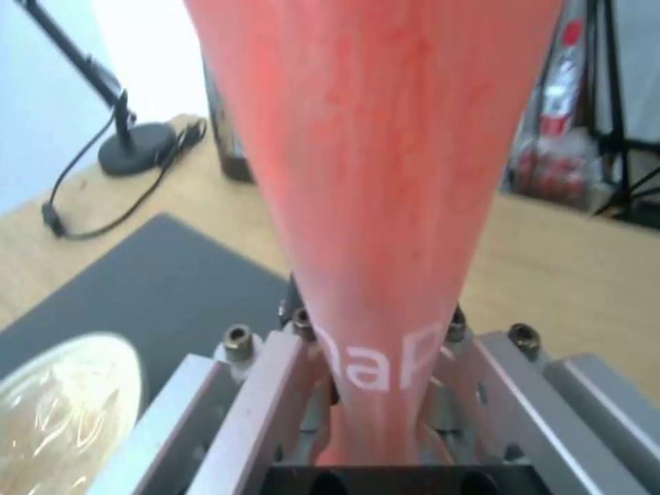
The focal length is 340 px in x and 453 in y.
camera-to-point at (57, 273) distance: 46.4 cm.
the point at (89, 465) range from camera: 26.2 cm.
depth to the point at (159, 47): 76.0 cm.
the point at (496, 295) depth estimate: 37.4 cm.
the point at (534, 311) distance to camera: 35.5 cm.
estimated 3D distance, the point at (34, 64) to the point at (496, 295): 103.2 cm.
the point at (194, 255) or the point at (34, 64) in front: The point at (194, 255).
